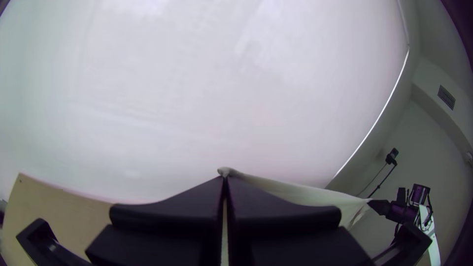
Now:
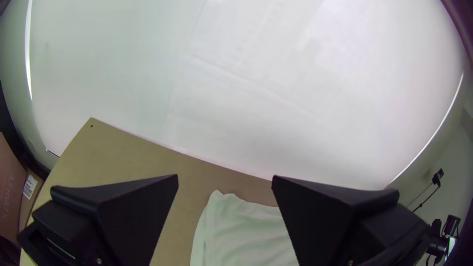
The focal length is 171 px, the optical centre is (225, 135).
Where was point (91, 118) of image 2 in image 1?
[19, 174]
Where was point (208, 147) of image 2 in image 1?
[106, 189]
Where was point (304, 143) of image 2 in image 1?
[194, 172]
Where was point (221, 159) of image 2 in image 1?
[122, 197]
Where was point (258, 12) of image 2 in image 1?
[101, 60]
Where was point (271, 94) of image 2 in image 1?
[137, 136]
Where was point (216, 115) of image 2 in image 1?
[99, 162]
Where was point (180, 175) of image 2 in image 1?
[87, 217]
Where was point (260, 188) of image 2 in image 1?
hidden
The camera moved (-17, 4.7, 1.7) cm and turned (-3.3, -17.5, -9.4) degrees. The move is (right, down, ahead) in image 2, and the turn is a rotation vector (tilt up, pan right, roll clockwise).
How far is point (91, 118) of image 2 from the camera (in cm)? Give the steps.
Same point in image 1: (19, 174)
Lens distortion: too large to triangulate
Depth by eye ~ 34.8 cm
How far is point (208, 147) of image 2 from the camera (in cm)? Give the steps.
Same point in image 1: (106, 189)
Lens distortion: too large to triangulate
Depth by eye ~ 43.2 cm
